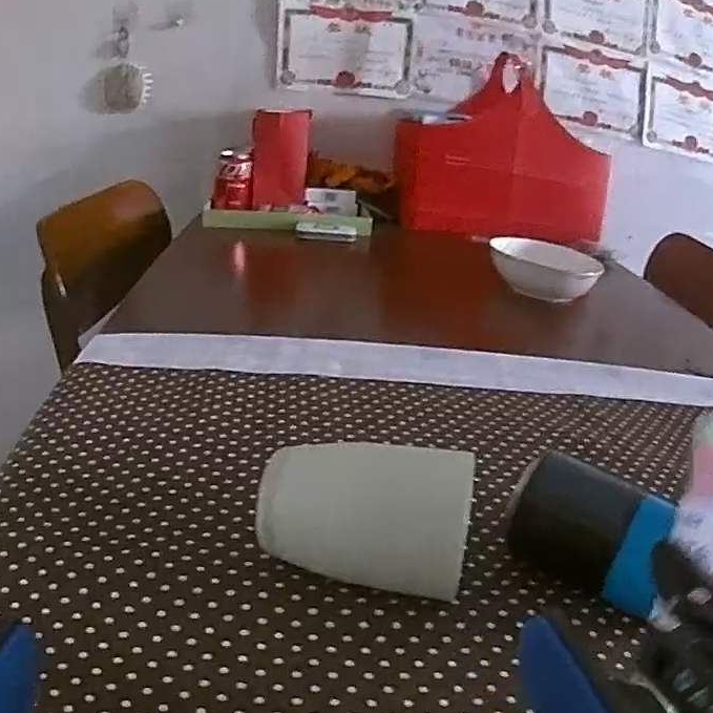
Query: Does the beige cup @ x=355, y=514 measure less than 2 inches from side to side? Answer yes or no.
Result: No
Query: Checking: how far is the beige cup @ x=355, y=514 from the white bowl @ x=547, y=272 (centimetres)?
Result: About 65.1 centimetres
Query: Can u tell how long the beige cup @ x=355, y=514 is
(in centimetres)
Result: About 10.8 centimetres
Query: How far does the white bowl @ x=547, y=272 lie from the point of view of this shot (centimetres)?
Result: About 80.8 centimetres
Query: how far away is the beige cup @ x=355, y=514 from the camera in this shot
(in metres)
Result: About 0.320 metres
